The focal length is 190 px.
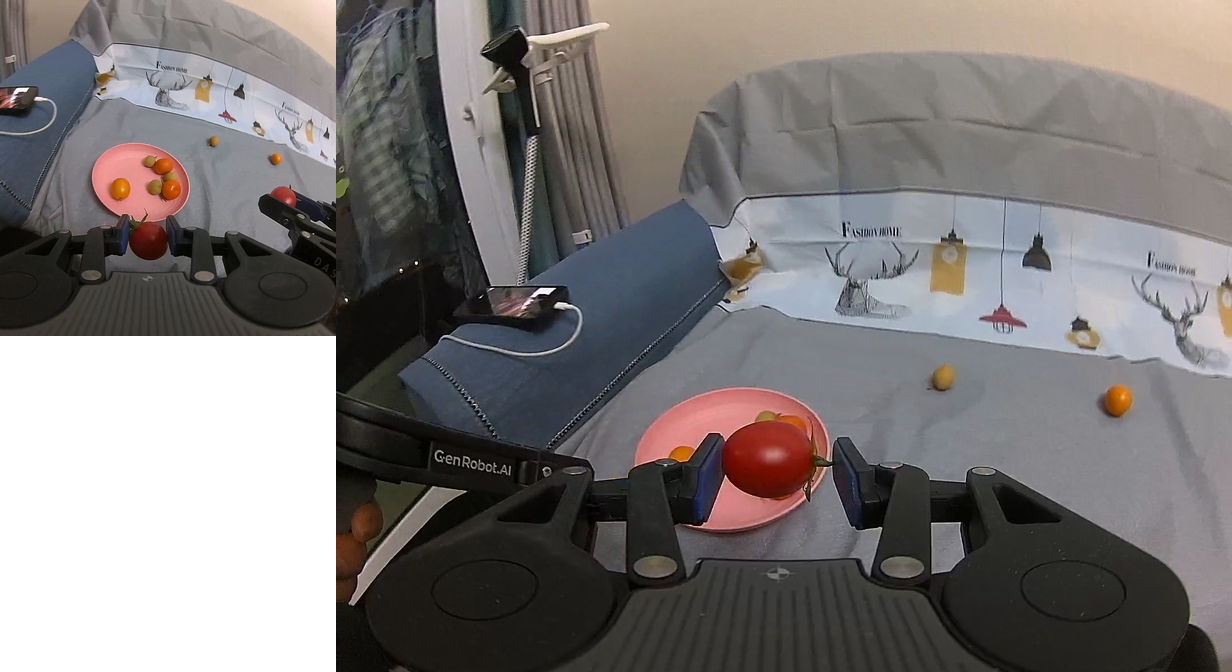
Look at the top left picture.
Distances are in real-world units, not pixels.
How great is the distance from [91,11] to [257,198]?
791 mm

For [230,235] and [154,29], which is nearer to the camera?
[230,235]

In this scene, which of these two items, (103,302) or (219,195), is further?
(219,195)

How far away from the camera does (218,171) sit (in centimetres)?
47.8

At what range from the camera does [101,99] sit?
55.8 centimetres

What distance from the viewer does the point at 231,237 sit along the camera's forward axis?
0.095 metres

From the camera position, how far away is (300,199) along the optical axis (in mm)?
165

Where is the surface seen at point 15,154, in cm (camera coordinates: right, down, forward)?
(-21.9, -2.1, 21.4)

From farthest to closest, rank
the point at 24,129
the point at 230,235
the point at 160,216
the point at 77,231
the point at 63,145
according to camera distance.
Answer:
the point at 63,145 → the point at 160,216 → the point at 77,231 → the point at 24,129 → the point at 230,235

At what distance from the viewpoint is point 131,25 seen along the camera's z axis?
529mm

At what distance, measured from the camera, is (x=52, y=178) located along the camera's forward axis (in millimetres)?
316

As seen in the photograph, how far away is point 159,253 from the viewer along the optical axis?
0.415 ft

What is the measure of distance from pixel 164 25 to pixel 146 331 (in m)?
0.747

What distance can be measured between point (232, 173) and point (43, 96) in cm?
47.3

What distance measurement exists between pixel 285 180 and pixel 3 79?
1134 mm

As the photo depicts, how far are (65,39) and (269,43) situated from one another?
0.931 metres

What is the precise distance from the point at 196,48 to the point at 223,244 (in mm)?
693

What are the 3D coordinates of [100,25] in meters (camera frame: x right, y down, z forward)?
(-0.217, -0.494, 0.497)

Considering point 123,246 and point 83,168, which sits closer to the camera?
point 123,246

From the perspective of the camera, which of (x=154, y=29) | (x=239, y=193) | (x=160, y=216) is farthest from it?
(x=154, y=29)

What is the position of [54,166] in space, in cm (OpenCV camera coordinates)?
(-22.4, -0.4, 33.3)

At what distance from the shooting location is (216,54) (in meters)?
0.612

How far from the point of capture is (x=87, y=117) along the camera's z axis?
47.9 cm
